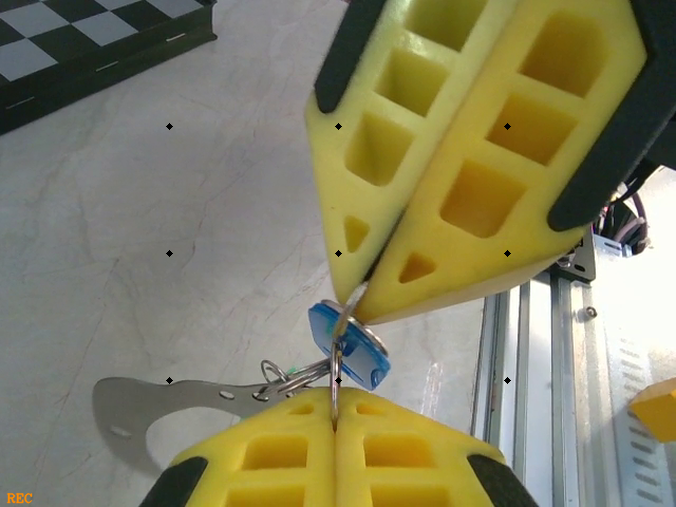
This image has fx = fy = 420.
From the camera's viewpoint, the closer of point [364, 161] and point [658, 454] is point [364, 161].
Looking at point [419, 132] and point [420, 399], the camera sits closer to point [419, 132].
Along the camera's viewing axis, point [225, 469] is 2.4 inches out.
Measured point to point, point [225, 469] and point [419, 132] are 2.4 inches apart.
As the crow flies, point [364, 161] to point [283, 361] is 9.1 inches.
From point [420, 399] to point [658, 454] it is 7.4 inches.
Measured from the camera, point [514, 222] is 2.5 inches away.
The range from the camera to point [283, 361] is 11.3 inches.
